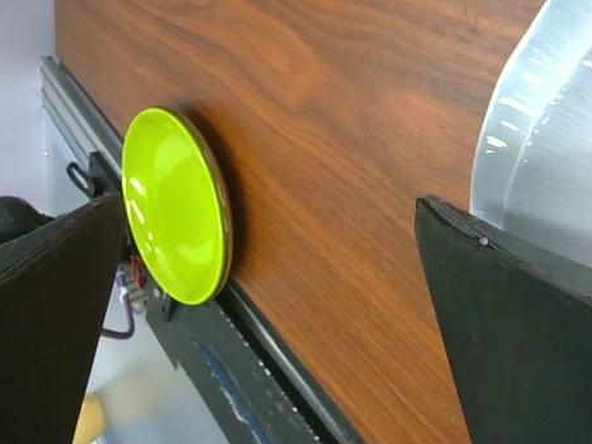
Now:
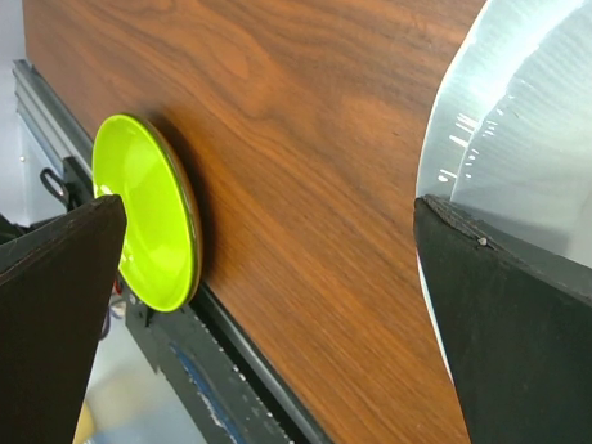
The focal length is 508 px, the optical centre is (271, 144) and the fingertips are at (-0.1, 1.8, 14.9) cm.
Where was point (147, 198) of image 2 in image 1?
[175, 192]
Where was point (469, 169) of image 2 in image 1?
[529, 154]
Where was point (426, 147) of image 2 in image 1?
[483, 137]
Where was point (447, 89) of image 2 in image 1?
[509, 76]
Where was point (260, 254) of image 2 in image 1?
[293, 247]
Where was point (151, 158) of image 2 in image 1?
[183, 152]
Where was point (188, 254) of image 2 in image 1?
[219, 247]
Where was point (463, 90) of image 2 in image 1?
[527, 77]
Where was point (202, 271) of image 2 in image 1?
[232, 264]
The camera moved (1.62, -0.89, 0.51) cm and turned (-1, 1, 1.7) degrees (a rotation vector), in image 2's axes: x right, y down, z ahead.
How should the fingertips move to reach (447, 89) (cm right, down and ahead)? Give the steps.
In image 1: (509, 76)
Lens distortion: small
Without the rotation = (509, 76) rotated by (1, -1, -1.7) degrees = (497, 61)
Shift in x = 497 - 447 = 50 px
Pixels from centre = 497 - 271 = 226 px
Depth = (focal length · move right - pixels from centre · move ahead) / shift = (508 · 1.62 - 226 · 0.51) / 50 = (822.96 - 115.26) / 50 = 707.7 / 50 = 14.2 cm
Right of the camera = (x - centre x) · depth / focal length = (447 - 271) · 14.2 / 508 = 4.9 cm
Down from the camera = (y - centre y) · depth / focal length = (89 - 144) · 14.2 / 508 = -1.5 cm
Offset = (right, down, depth) - fingertips = (4.9, -1.5, 14.2) - (-0.1, 1.8, 14.9) = (5.0, -3.3, -0.7) cm
Between the fingers? no
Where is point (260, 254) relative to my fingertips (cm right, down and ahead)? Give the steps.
In image 1: (293, 247)
Lens distortion: small
Without the rotation = (293, 247) rotated by (1, -1, -1.7) degrees = (287, 237)
Shift in x = 287 - 260 = 27 px
Pixels from centre = 287 - 271 = 16 px
Depth = (focal length · move right - pixels from centre · move ahead) / shift = (508 · 1.62 - 16 · 0.51) / 27 = (822.96 - 8.16) / 27 = 814.8 / 27 = 30.2 cm
Right of the camera = (x - centre x) · depth / focal length = (260 - 271) · 30.2 / 508 = -0.7 cm
Down from the camera = (y - centre y) · depth / focal length = (254 - 144) · 30.2 / 508 = 6.5 cm
Offset = (right, down, depth) - fingertips = (-0.7, 6.5, 30.2) - (-0.1, 1.8, 14.9) = (-0.6, 4.7, 15.3) cm
Between the fingers? no
